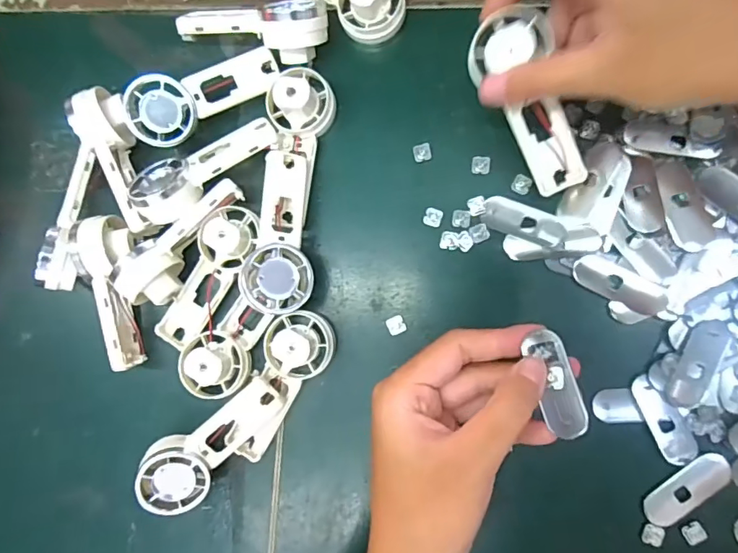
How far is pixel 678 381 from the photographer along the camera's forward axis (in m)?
0.27

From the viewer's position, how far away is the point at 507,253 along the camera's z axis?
0.944 feet

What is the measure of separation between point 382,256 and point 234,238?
87mm

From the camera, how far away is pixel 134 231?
0.29 metres

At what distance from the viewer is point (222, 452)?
0.945 feet

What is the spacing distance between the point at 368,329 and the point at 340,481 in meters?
0.09

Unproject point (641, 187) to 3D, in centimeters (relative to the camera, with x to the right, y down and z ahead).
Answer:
(14.9, -4.9, 27.3)

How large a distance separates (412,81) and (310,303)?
15.0cm

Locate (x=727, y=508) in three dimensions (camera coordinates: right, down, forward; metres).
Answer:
(0.191, 0.124, 0.266)

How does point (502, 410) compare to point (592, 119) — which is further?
point (592, 119)

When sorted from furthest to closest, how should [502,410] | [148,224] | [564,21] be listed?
1. [148,224]
2. [564,21]
3. [502,410]

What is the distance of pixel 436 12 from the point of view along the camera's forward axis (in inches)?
11.85

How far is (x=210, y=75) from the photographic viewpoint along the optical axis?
11.63 inches

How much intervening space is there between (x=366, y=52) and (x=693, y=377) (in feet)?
0.86

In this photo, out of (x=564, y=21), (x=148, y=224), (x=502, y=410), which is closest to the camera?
(x=502, y=410)

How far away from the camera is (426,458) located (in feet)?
0.69

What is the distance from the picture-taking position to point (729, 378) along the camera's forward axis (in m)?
0.26

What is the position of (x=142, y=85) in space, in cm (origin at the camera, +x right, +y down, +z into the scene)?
(-13.0, -11.0, 28.7)

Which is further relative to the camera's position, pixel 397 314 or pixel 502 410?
pixel 397 314

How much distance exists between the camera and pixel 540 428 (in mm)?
233

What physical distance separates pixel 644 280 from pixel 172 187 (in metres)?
0.27
